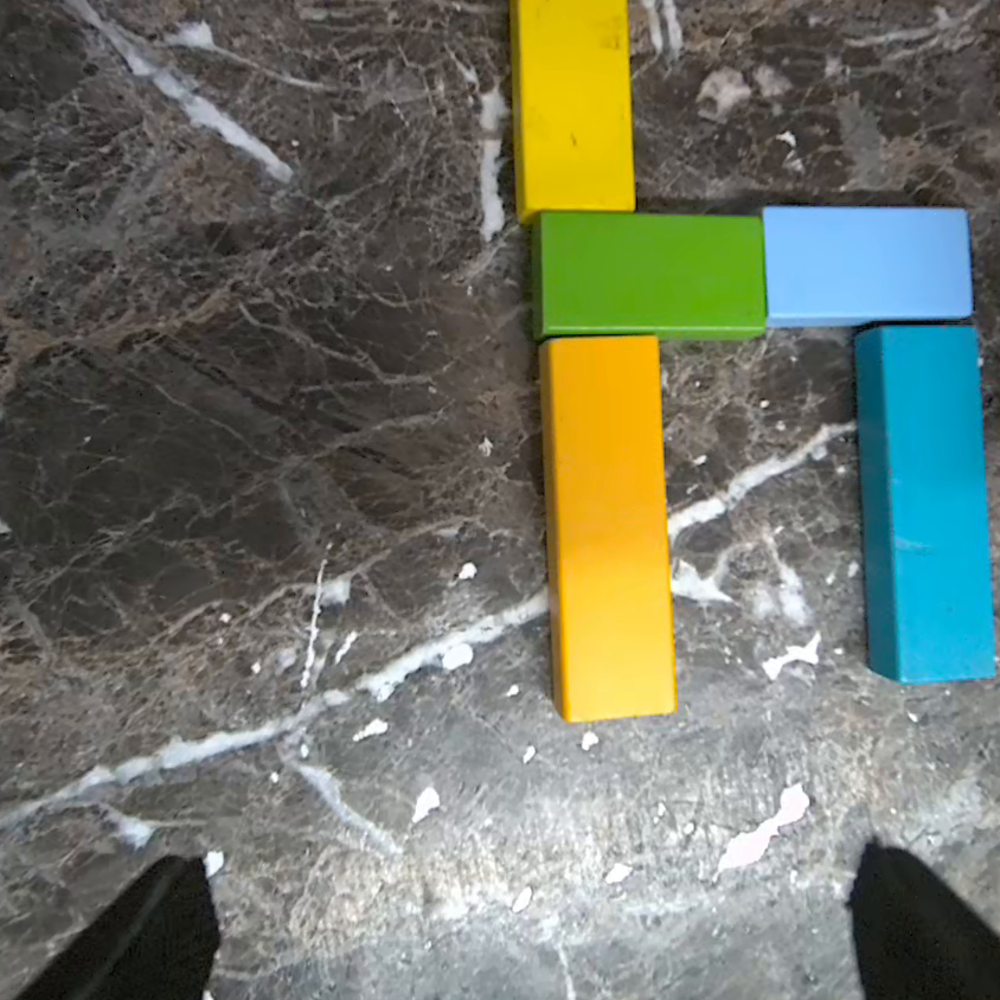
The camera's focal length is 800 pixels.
Input: depth from camera for the amber bar located at <609, 531>
(Unit: centimeters) Round it.
Output: 20 cm
Input: At what distance from the camera does the yellow bar located at <572, 32> appear? (Unit: centimeters) Round it.
Output: 21 cm
Input: the amber bar located at <609, 531>, width
(Unit: centimeters) Round it.
Output: 3 cm
Input: What depth would a depth sensor at the camera report for the light blue block located at <867, 268>? (Unit: centimeters) Round it.
Output: 22 cm
Input: depth from camera for the blue bar located at <923, 502>
(Unit: centimeters) Round it.
Output: 22 cm
